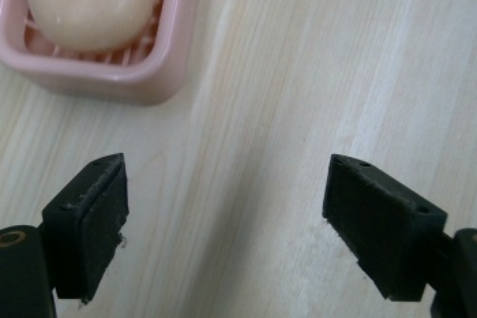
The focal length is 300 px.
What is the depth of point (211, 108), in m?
0.152
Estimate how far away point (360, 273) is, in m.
0.141
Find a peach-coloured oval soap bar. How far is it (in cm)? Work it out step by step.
Position in the image: (90, 21)
Edges: (36, 21), (147, 21)
Size in the image = 147 - 36 = 111 px
Real size ≈ 4.6 cm
Depth = focal length * real size / size in the image = 300 * 4.6 / 111 = 12.4 cm
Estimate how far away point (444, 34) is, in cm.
14.6
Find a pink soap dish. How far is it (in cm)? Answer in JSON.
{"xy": [135, 74], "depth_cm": 12.1}
